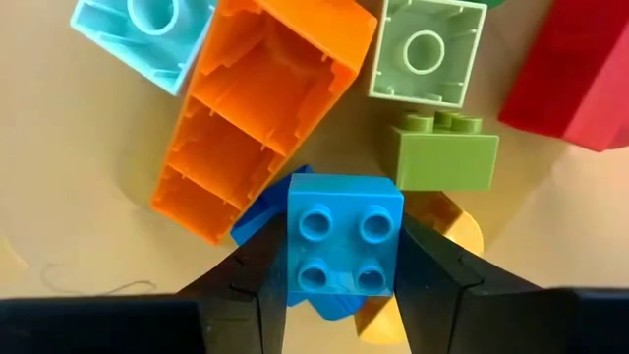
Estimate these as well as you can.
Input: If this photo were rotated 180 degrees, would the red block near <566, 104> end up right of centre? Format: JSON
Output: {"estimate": "no"}
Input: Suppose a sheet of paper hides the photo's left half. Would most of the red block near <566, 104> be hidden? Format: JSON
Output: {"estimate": "no"}
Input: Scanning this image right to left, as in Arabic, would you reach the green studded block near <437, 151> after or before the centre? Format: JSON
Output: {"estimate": "before"}
